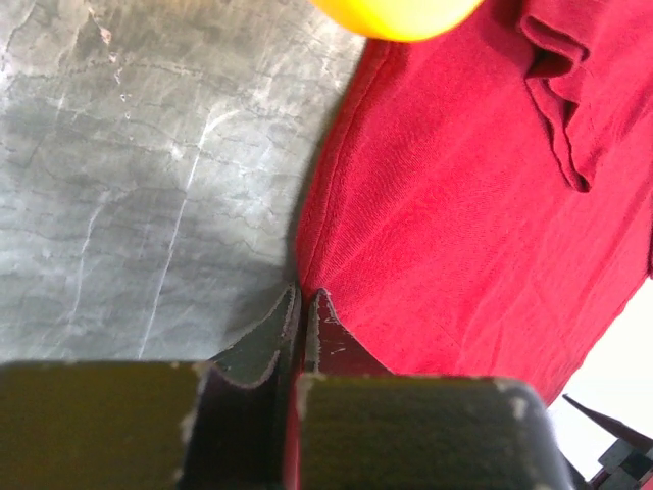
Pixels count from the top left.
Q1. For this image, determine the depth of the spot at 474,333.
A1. 28.4 centimeters.

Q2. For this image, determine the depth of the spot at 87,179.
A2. 10.0 centimeters.

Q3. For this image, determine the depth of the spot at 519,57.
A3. 17.0 centimeters.

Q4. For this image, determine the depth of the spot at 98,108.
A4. 9.4 centimeters.

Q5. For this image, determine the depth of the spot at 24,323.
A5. 10.7 centimeters.

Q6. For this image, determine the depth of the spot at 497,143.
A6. 19.3 centimeters.

